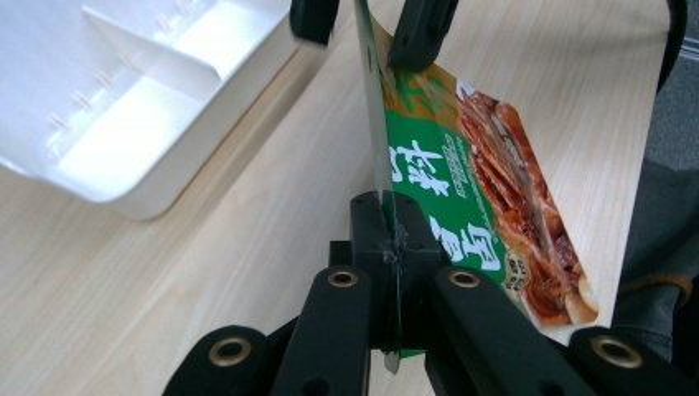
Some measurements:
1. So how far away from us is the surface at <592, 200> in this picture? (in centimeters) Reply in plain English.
Along the camera's viewing axis, the surface at <592, 200> is 24.4 cm out.
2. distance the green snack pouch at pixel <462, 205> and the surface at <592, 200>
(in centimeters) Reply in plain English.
As the crow flies, the green snack pouch at pixel <462, 205> to the surface at <592, 200> is 14.2 cm.
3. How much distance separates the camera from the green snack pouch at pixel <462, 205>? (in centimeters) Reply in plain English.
In this image, the depth of the green snack pouch at pixel <462, 205> is roughly 16.2 cm.
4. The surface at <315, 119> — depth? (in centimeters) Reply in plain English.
The depth of the surface at <315, 119> is 28.4 cm.
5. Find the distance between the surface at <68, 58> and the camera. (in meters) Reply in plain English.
Along the camera's viewing axis, the surface at <68, 58> is 0.273 m out.
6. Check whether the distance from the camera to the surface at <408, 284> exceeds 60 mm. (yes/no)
Yes.
